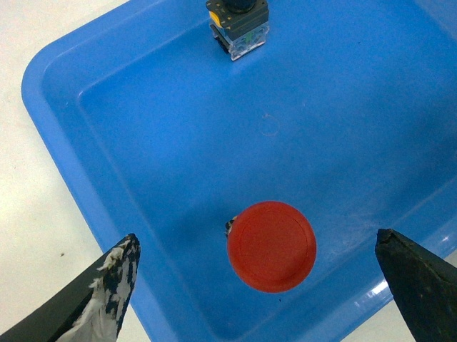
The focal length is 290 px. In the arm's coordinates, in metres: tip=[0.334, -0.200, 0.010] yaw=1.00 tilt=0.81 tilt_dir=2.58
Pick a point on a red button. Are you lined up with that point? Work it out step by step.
Red button: at (272, 240)
Where the gripper would land if lowered vertically: (258, 246)
Error right in the picture ≈ 0.006 m
Error up in the picture ≈ 0.002 m
Picture right, in the arm's axes = (cos(yaw), sin(yaw)) = (cos(1.00), sin(1.00)) = (0.540, 0.841)
Picture up, in the arm's axes = (-sin(yaw), cos(yaw)) = (-0.841, 0.540)
Move = error right * picture right + error up * picture up = 0.006 * (0.540, 0.841) + 0.002 * (-0.841, 0.540) = (0.002, 0.006) m
New position = tip + move = (0.334, -0.200) + (0.002, 0.006) = (0.336, -0.194) m
Distance to move = sqrt(0.002^2 + 0.006^2) = 0.006 m
Lined up (within 0.02 m)? 0.006 < 0.02, so yes
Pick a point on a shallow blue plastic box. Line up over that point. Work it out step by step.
Shallow blue plastic box: at (168, 135)
Where the gripper would land if lowered vertically: (258, 246)
Error right in the picture ≈ -0.058 m
Error up in the picture ≈ 0.084 m
Picture right, in the arm's axes = (cos(yaw), sin(yaw)) = (cos(1.00), sin(1.00)) = (0.540, 0.841)
Picture up, in the arm's axes = (-sin(yaw), cos(yaw)) = (-0.841, 0.540)
Move = error right * picture right + error up * picture up = -0.058 * (0.540, 0.841) + 0.084 * (-0.841, 0.540) = (-0.102, -0.003) m
New position = tip + move = (0.334, -0.200) + (-0.102, -0.003) = (0.232, -0.203) m
Distance to move = sqrt((-0.102)^2 + (-0.003)^2) = 0.102 m
Lined up already (within 0.02 m)? 0.102 >= 0.02, so no
